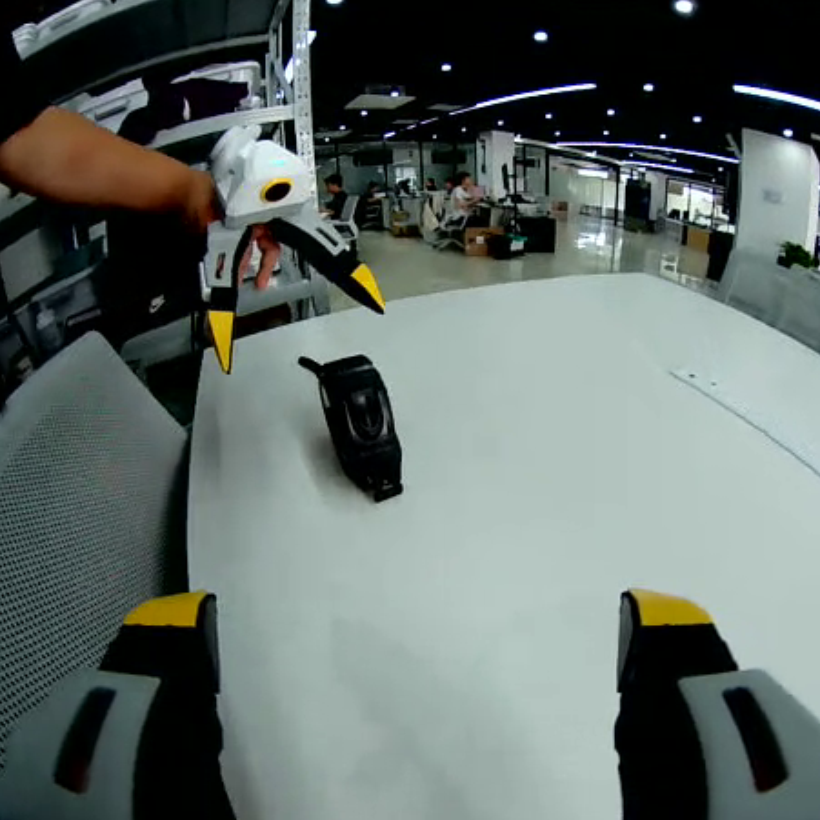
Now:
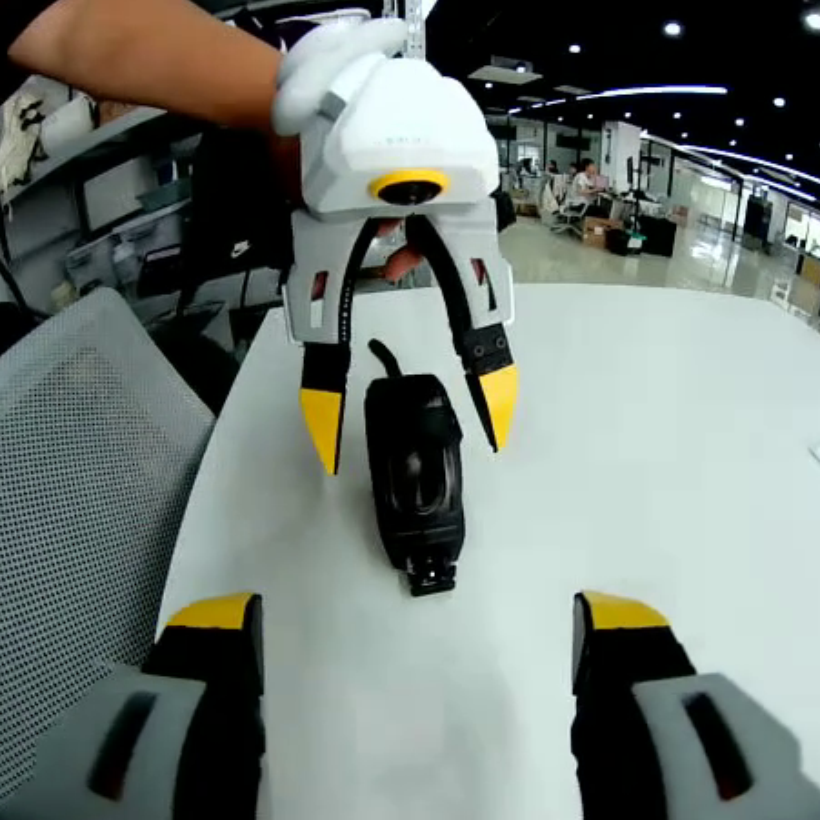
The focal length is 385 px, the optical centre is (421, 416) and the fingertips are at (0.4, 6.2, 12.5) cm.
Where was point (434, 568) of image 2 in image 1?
[386, 478]
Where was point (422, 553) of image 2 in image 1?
[376, 471]
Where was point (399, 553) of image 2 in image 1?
[360, 474]
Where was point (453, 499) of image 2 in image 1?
[389, 427]
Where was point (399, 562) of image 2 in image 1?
[361, 481]
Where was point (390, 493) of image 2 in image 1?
[348, 426]
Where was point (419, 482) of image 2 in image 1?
[366, 412]
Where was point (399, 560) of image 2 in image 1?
[360, 480]
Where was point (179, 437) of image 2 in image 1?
[164, 449]
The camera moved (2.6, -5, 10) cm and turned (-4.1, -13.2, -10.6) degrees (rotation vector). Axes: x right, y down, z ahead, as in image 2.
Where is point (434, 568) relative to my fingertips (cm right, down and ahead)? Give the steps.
In image 1: (386, 478)
Lens distortion: small
Corrected for the turn = (386, 478) rotated by (4.1, 13.2, 10.6) degrees = (466, 451)
Shift in y = 451 - 568 = -117 px
Pixels from centre = 451 - 416 = 35 px
Depth = (focal length × move down - pixels from centre × move ahead) / shift = (385 × (-5) - 35 × 10) / (-117) = (-1925 - 350) / (-117) = -2275 / (-117) = 19.4 cm
Right of the camera ≈ 0.6 cm
Down from the camera ≈ 8.1 cm
Offset = (right, down, depth) - fingertips = (0.6, 8.1, 19.4) - (0.4, 6.2, 12.5) = (0.2, 1.9, 6.9) cm
Would closing now pinch that exact spot? no
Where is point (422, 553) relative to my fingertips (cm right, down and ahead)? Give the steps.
In image 1: (376, 471)
Lens distortion: small
Corrected for the turn = (376, 471) rotated by (4.1, 13.2, 10.6) degrees = (458, 442)
Shift in y = 442 - 553 = -111 px
Pixels from centre = 442 - 416 = 26 px
Depth = (focal length × move down - pixels from centre × move ahead) / shift = (385 × (-5) - 26 × 10) / (-111) = (-1925 - 260) / (-111) = -2185 / (-111) = 19.7 cm
Right of the camera ≈ 0.0 cm
Down from the camera ≈ 7.3 cm
Offset = (right, down, depth) - fingertips = (0.0, 7.3, 19.7) - (0.4, 6.2, 12.5) = (-0.4, 1.1, 7.2) cm
Would closing now pinch that exact spot? no
